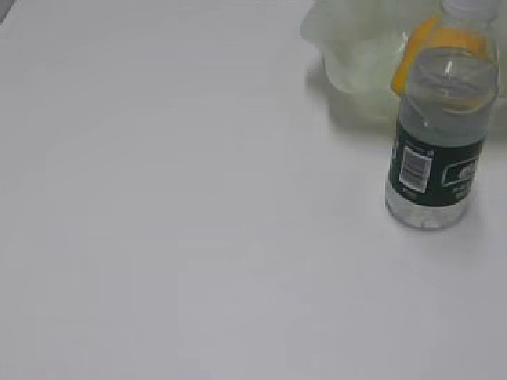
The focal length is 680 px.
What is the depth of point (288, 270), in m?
0.451
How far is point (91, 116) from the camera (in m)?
0.553
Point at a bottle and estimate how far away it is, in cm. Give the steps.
Location: (451, 91)
Edge pixels: (402, 90), (493, 103)
Size in the image = sqrt((493 - 402)^2 + (103 - 90)^2) = 92 px
Physical size ≈ 5.5 cm
Distance from the camera = focal length * physical size / size in the image = 680 * 5.5 / 92 = 40.7 cm
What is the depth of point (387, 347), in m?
0.412
